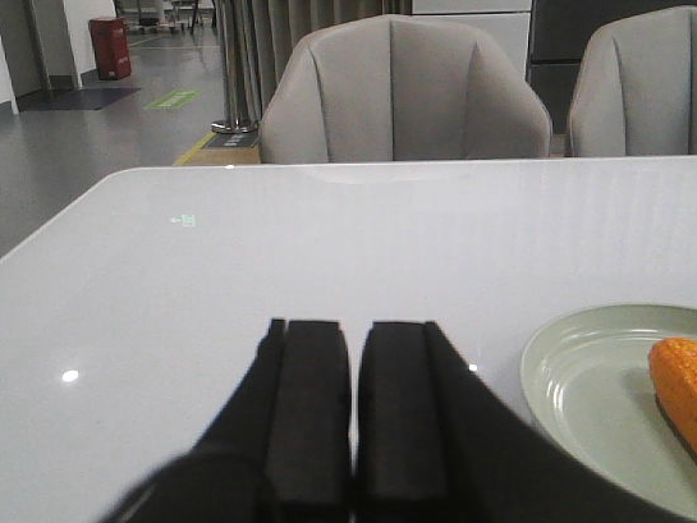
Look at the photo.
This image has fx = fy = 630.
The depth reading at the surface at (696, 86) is one thousand eighty-one millimetres.
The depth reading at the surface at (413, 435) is eighty-five millimetres.
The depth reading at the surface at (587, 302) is five hundred six millimetres.
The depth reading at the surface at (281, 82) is one thousand forty-nine millimetres.
